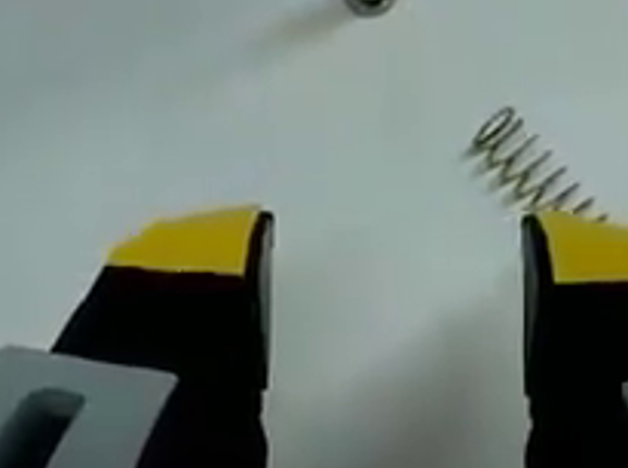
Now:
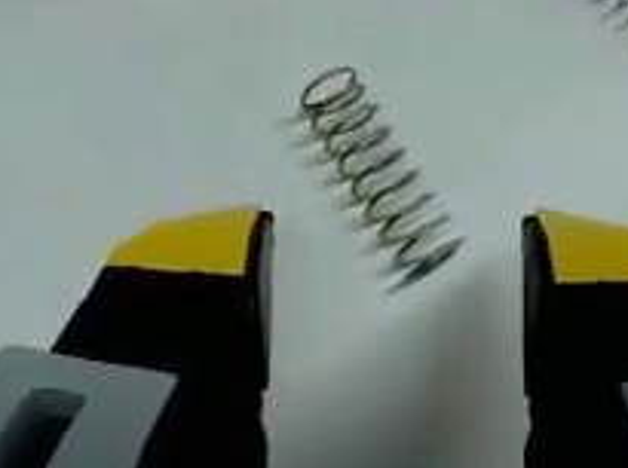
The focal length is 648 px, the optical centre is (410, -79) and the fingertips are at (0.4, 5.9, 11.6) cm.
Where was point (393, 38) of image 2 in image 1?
[530, 75]
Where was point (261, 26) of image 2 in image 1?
[417, 82]
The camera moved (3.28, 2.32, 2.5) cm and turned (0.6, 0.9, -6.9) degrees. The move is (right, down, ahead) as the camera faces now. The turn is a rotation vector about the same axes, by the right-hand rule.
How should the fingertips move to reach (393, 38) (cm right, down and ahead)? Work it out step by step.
Match in image 1: (530, 75)
Lens distortion: small
With the camera's turn undone = (530, 75) rotated by (-0.6, -0.9, 6.9) degrees = (500, 94)
Shift in x = 500 − 393 = 107 px
Pixels from centre = 500 − 410 = 90 px
Depth = (focal length × move right − pixels from centre × move ahead) ÷ shift = (648 × 3.28 − 90 × 2.5) ÷ 107 = (2125.44 − 225) ÷ 107 = 1900.44 ÷ 107 = 17.8 cm
Right of the camera = (x − centre x) × depth ÷ focal length = (393 − 410) × 17.8 ÷ 648 = -0.5 cm
Down from the camera = (y − centre y) × depth ÷ focal length = (38 − (-79)) × 17.8 ÷ 648 = 3.2 cm
Offset = (right, down, depth) − fingertips = (-0.5, 3.2, 17.8) − (0.4, 5.9, 11.6) = (-0.9, -2.7, 6.2) cm
Between the fingers? no
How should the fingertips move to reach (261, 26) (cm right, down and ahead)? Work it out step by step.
Match in image 1: (417, 82)
Lens distortion: small
With the camera's turn undone = (417, 82) rotated by (-0.6, -0.9, 6.9) degrees = (387, 88)
Shift in x = 387 − 261 = 126 px
Pixels from centre = 387 − 410 = -23 px
Depth = (focal length × move right − pixels from centre × move ahead) ÷ shift = (648 × 3.28 − (-23) × 2.5) ÷ 126 = (2125.44 − (-57.5)) ÷ 126 = 2182.94 ÷ 126 = 17.3 cm
Right of the camera = (x − centre x) × depth ÷ focal length = (261 − 410) × 17.3 ÷ 648 = -4.0 cm
Down from the camera = (y − centre y) × depth ÷ focal length = (26 − (-79)) × 17.3 ÷ 648 = 2.8 cm
Offset = (right, down, depth) − fingertips = (-4.0, 2.8, 17.3) − (0.4, 5.9, 11.6) = (-4.4, -3.1, 5.7) cm
Between the fingers? no
